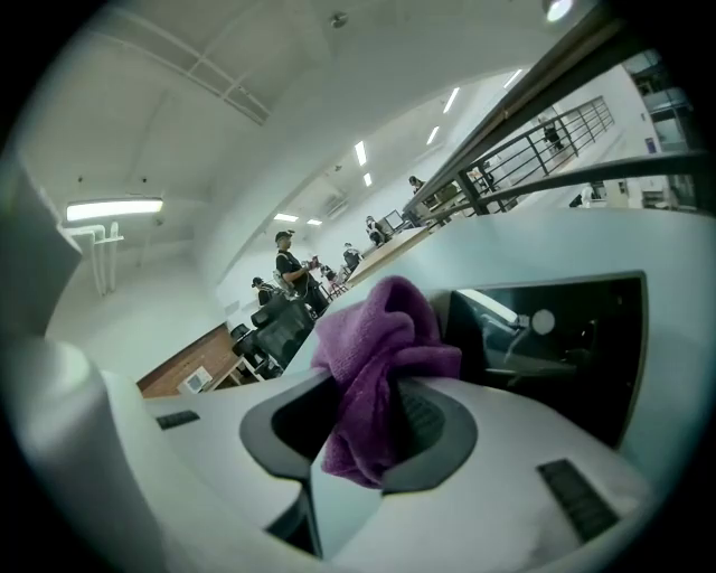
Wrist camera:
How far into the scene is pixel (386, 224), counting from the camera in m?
4.51 meters
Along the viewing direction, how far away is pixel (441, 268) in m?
0.41 meters
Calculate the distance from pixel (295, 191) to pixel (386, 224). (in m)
2.84 meters
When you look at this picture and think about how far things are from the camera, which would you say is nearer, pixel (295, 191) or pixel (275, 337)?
pixel (275, 337)
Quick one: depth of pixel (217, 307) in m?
2.86 meters
